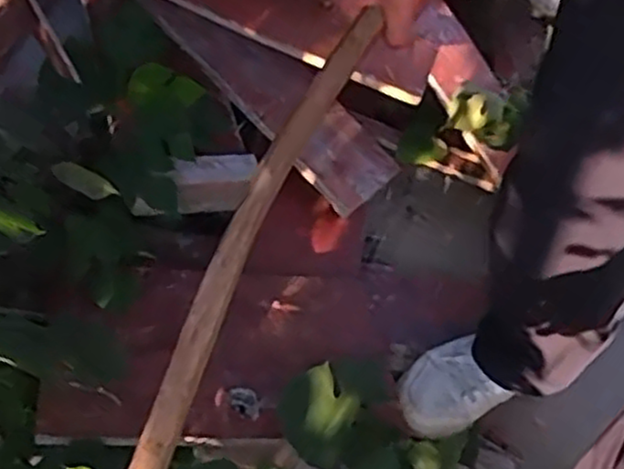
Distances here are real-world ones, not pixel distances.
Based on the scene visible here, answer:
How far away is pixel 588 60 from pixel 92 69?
2.358 feet

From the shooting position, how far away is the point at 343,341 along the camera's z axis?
3.176ft

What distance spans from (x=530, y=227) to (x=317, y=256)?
1.481 feet

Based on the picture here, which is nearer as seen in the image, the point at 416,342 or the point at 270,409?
the point at 270,409

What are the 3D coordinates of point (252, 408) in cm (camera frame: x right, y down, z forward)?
(-6.9, 20.2, 84.0)

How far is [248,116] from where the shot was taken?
113.4 cm

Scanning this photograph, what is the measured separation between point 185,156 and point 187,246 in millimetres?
161

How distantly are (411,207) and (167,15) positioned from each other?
517 millimetres

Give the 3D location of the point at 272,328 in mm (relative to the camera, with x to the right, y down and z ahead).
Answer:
(-51, 123, 947)

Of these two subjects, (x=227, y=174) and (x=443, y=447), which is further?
(x=227, y=174)

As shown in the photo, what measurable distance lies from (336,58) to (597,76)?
0.634 feet

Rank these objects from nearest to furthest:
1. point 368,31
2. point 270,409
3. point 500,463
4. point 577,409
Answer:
point 368,31 < point 270,409 < point 500,463 < point 577,409

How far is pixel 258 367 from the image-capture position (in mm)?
882

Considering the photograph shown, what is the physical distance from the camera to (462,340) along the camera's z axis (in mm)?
1012

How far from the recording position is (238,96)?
1.16m

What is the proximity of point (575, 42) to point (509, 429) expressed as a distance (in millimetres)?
597

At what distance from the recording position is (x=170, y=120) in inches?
38.63

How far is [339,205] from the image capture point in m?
1.15

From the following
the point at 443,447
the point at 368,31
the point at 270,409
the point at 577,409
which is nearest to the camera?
the point at 368,31

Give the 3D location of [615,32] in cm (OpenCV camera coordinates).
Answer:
(21.8, -14.5, 54.7)

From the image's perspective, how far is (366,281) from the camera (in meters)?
1.17

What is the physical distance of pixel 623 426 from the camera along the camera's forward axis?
74.1 centimetres
